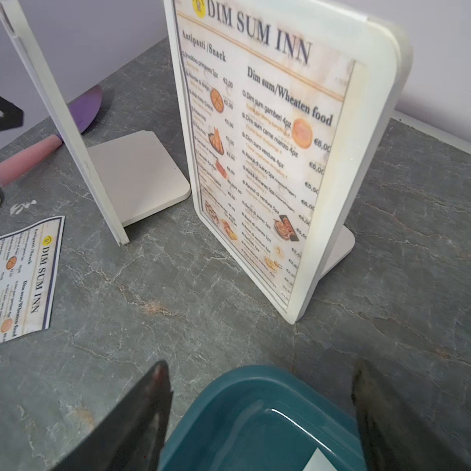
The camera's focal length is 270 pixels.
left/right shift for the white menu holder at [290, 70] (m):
right by 0.013
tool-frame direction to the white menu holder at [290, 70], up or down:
up
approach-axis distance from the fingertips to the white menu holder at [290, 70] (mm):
77
